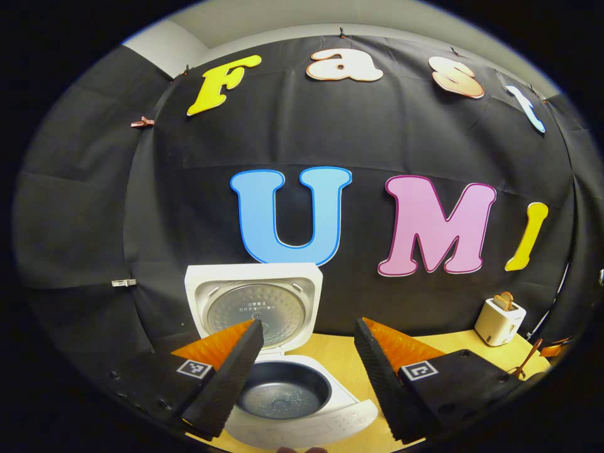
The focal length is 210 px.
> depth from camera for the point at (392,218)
around 19 in
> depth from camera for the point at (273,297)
around 13 in
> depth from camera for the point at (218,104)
around 21 in
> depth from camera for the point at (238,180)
around 21 in
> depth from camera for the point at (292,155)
around 20 in
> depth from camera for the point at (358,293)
around 22 in
